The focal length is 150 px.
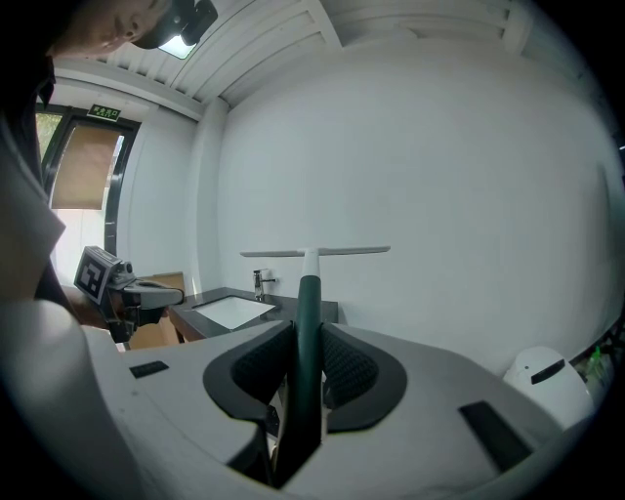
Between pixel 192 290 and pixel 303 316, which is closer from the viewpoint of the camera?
pixel 303 316

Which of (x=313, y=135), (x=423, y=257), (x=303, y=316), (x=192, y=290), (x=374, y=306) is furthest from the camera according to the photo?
(x=192, y=290)

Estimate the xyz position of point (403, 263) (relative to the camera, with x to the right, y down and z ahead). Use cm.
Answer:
(39.4, 6.0, 57.2)

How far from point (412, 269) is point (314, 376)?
0.641 metres

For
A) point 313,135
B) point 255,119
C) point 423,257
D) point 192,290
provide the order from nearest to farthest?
1. point 423,257
2. point 313,135
3. point 255,119
4. point 192,290

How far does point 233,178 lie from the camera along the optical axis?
1.052 m

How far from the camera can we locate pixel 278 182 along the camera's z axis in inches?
33.57

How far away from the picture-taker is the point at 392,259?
1.951 ft

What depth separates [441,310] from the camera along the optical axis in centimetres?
49.1

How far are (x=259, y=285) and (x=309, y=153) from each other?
84.0 centimetres

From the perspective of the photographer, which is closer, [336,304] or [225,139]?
[336,304]

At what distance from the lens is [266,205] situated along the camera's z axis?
90.2 cm

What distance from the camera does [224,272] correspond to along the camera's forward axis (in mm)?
1150

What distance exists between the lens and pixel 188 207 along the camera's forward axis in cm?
107.6

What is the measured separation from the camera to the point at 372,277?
635 mm

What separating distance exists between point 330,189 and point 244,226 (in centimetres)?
66.0

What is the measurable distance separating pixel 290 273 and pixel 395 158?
802mm

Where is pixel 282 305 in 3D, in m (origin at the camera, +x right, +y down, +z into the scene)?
(-0.152, 0.293, 0.734)

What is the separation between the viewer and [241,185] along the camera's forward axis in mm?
1009

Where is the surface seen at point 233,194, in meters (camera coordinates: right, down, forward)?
(-0.619, -0.432, 1.053)

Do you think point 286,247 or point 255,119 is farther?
point 255,119

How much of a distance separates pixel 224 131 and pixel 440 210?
1915mm

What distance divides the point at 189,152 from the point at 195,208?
0.765 meters
